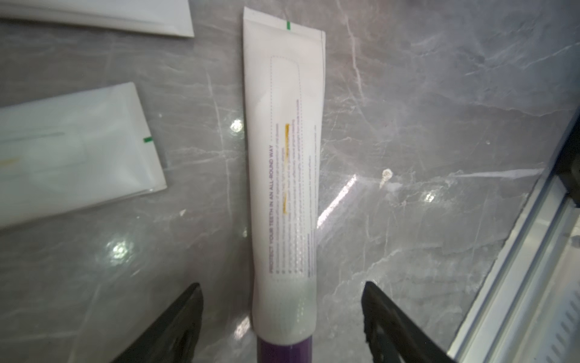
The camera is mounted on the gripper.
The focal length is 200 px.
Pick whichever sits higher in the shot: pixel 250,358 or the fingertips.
In the shot, the fingertips appear higher than pixel 250,358.

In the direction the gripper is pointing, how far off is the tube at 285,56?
Looks like 6.4 centimeters.

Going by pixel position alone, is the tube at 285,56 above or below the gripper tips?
The tube at 285,56 appears above the gripper tips in the picture.

